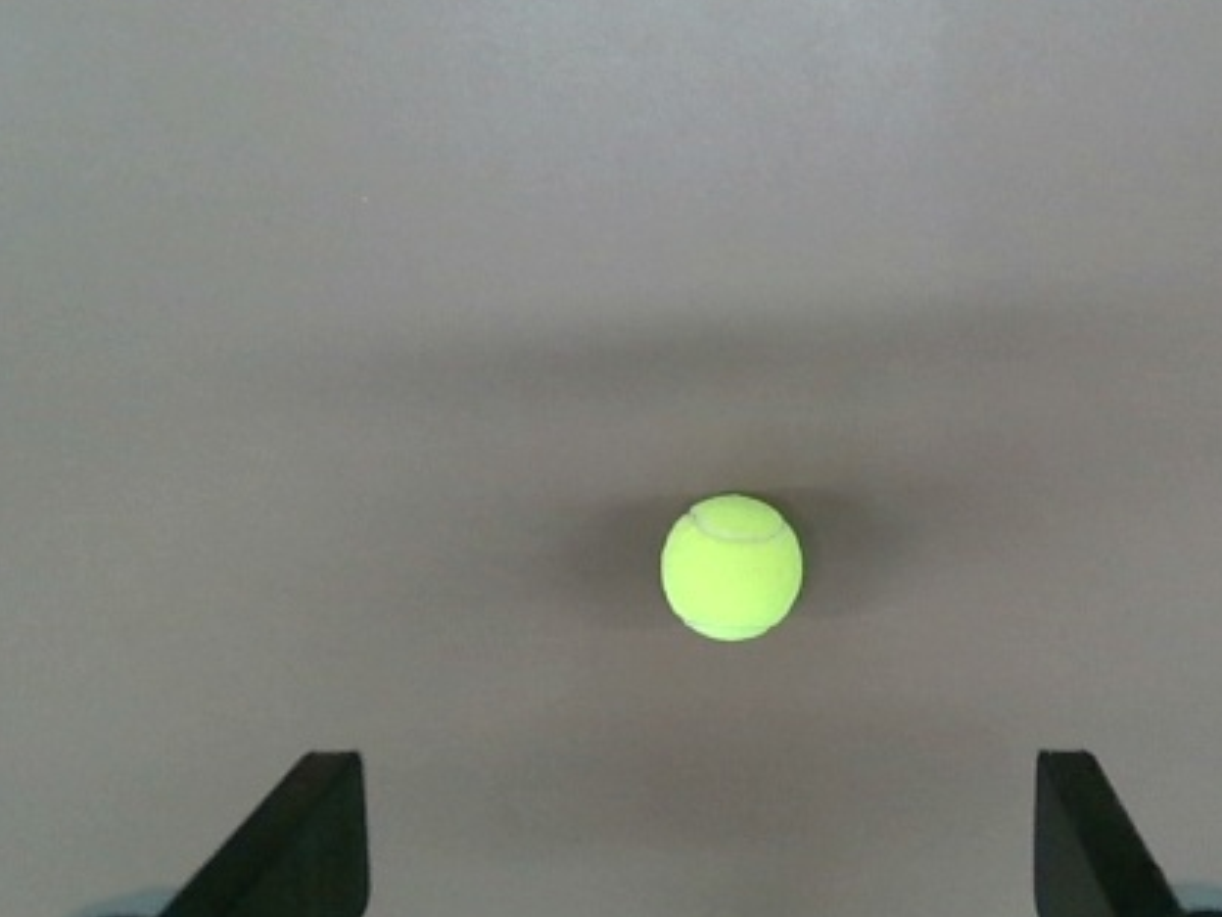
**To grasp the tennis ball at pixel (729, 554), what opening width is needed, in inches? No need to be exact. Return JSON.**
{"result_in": 2}

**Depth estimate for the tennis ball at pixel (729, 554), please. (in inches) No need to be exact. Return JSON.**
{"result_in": 19}

